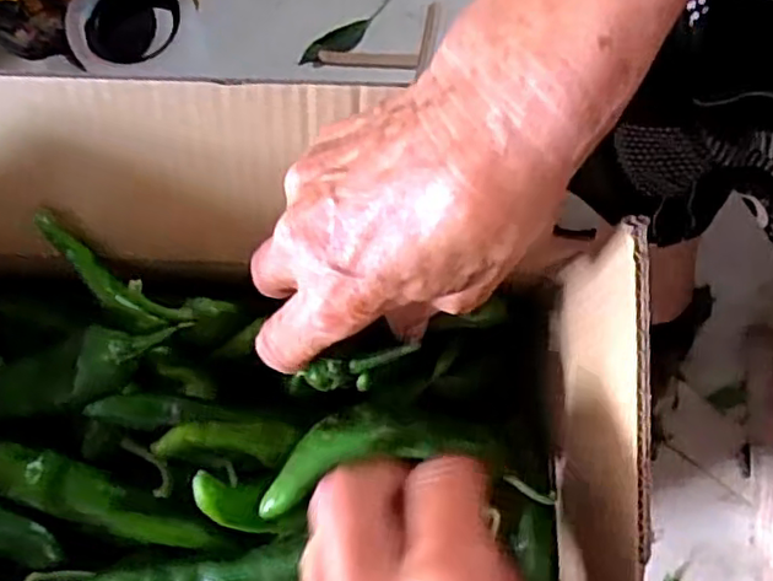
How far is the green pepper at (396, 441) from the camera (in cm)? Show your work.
Edge pixels: (258, 509), (504, 455)
Real size ≈ 9.6 cm
Size in the image = sqrt((504 - 258)^2 + (509 - 455)^2) = 252 px
Focal length ≈ 750 px
Distance = focal length * real size / size in the image = 750 * 9.6 / 252 = 28.6 cm
